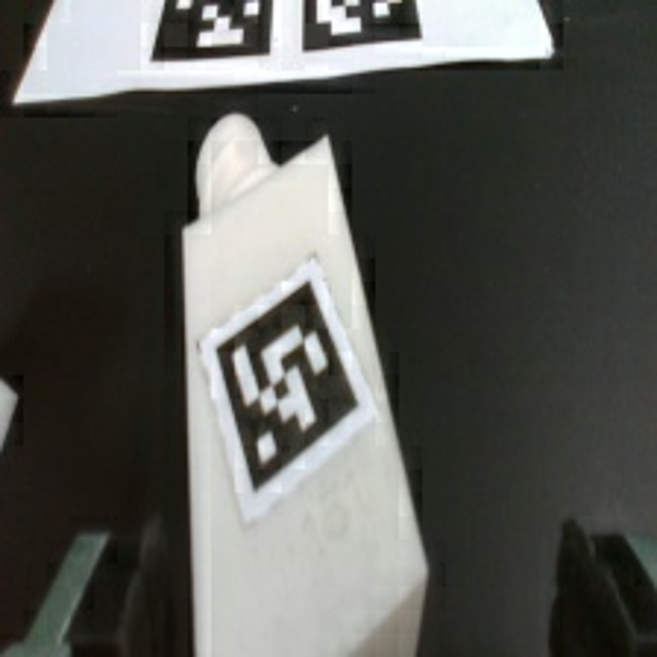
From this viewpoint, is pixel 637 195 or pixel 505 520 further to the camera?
pixel 637 195

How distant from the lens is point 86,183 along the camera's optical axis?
0.16 metres

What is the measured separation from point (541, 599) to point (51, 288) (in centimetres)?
14.3

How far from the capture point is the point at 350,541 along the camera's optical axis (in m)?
0.07

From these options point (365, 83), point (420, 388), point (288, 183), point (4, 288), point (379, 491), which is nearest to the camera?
point (379, 491)

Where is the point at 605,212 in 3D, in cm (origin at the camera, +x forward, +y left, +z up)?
(14.5, -8.5, 1.9)

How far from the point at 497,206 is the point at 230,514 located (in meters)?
0.11

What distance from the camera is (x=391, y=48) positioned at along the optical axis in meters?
0.18

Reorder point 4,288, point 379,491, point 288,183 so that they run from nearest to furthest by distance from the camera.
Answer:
point 379,491
point 288,183
point 4,288

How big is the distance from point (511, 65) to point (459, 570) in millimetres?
119

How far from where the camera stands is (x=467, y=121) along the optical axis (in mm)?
165

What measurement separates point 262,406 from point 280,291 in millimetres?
15

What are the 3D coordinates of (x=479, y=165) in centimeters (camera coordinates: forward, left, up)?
(15.5, -4.9, 3.0)

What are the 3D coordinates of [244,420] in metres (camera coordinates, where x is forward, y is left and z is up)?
(0.080, 0.015, -0.009)

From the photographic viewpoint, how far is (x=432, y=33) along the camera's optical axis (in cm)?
18.7

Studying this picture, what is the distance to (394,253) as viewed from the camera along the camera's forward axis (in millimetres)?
142

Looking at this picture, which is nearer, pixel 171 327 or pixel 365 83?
pixel 171 327

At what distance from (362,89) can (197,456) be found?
0.392 feet

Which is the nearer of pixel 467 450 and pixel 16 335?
pixel 467 450

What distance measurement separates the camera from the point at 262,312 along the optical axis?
0.09 metres

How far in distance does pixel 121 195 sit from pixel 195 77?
4.3 cm

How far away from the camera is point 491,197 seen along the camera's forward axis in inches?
5.88

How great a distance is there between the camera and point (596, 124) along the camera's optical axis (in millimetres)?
161
